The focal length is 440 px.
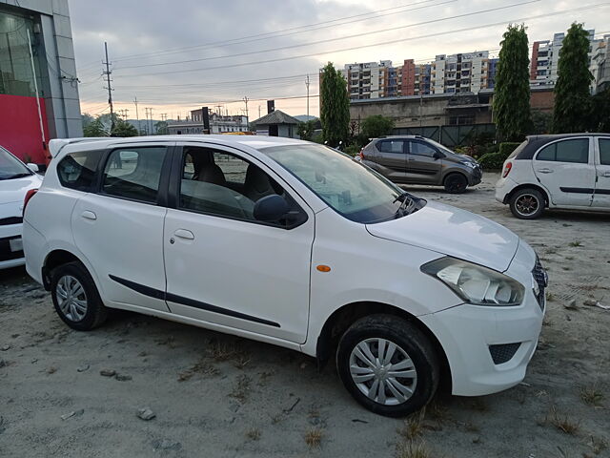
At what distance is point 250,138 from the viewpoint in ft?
11.4

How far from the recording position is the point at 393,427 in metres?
2.55

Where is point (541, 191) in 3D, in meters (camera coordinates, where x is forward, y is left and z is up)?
(8.21, -4.42, 0.70)

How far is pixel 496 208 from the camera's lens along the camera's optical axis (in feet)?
32.7

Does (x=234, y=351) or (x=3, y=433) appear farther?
(x=234, y=351)

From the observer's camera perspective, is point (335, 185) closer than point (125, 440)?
No

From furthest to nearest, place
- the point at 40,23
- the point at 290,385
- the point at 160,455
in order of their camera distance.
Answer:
the point at 40,23 → the point at 290,385 → the point at 160,455

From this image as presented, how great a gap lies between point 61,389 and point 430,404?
247 cm

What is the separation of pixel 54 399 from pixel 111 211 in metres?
1.39

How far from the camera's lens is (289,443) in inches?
97.0

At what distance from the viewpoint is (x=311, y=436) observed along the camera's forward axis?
248 cm

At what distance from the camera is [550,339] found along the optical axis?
3.58m

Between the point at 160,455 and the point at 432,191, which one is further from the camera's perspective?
the point at 432,191

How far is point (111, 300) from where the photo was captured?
11.8ft

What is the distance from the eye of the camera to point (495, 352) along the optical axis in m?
2.42

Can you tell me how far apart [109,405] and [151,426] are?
15.7 inches

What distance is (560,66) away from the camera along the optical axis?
813 inches

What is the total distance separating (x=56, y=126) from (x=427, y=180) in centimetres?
1434

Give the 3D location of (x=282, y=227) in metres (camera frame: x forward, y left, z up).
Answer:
(2.79, 0.14, 0.01)

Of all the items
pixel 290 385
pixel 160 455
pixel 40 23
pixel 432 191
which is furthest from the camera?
pixel 40 23

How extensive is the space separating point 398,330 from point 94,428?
1.88 meters

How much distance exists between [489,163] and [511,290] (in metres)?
18.0

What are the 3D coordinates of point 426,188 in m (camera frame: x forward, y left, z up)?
(14.25, -3.93, 1.31)
